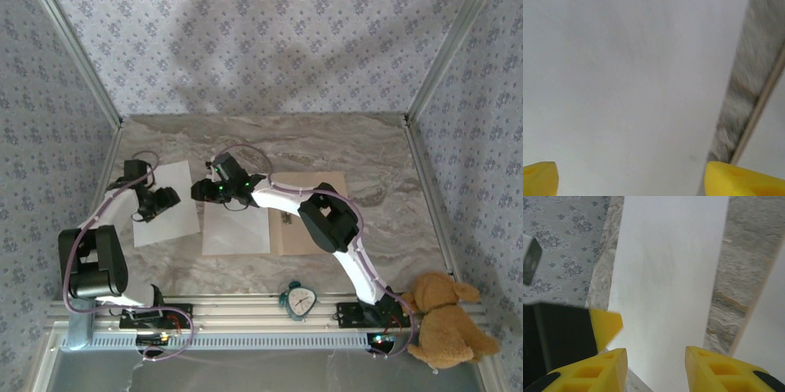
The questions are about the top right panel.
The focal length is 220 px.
- How much lateral travel brings the tool tip in line with the sheet at (603, 69) (meters)?
- 0.017 metres to the left, more or less.
- Do the fingers need to come up or go down in the wrist cam's view to aim at the sheet at (603, 69)?
- Up, toward the sheet at (603, 69).
- How far forward is the sheet at (603, 69), measured from the fingertips along where the gripper points (meters)?
- Looks like 0.056 metres.
